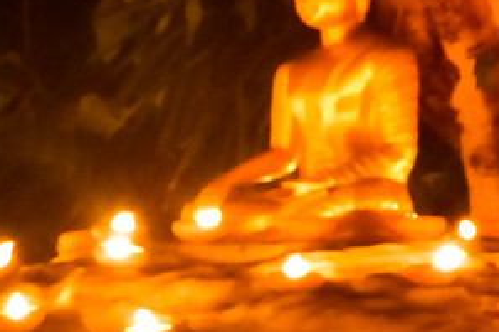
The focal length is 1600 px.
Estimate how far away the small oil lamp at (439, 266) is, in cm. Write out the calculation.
Endpoints: (412, 283), (464, 246)
Physical size ≈ 24.5 cm
Apparent size = √((464 − 412)² + (283 − 246)²) = 64 px
Distance from the camera = focal length × physical size / apparent size = 1600 × 24.5 / 64 = 612.5 cm
